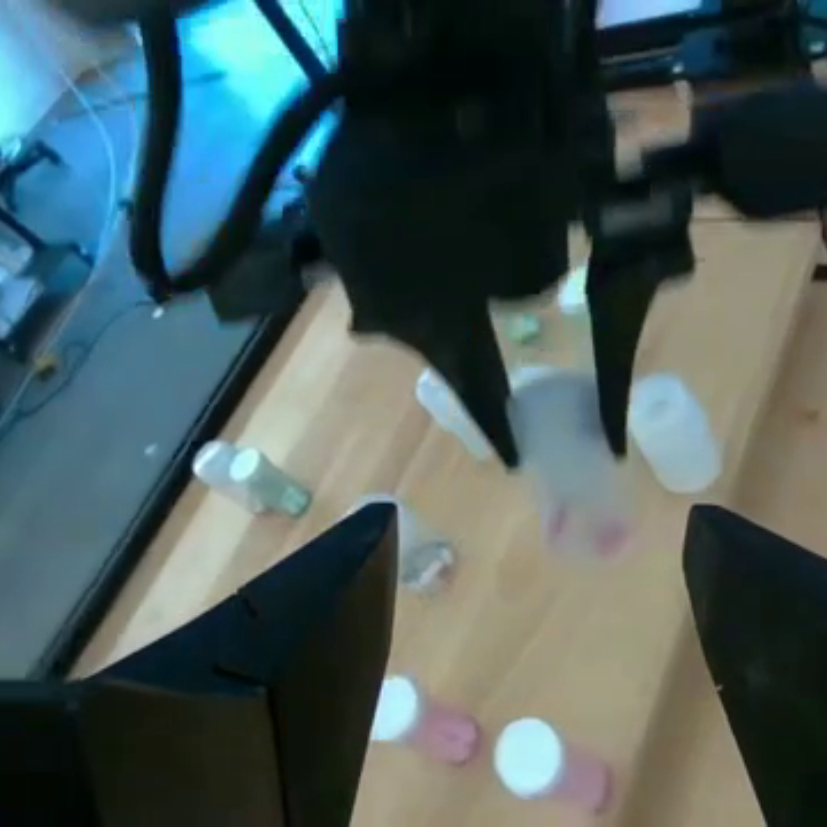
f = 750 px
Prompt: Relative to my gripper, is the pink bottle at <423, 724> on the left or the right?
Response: left

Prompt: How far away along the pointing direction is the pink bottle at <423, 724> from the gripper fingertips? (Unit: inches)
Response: 6.0

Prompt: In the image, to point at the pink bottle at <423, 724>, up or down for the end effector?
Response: down

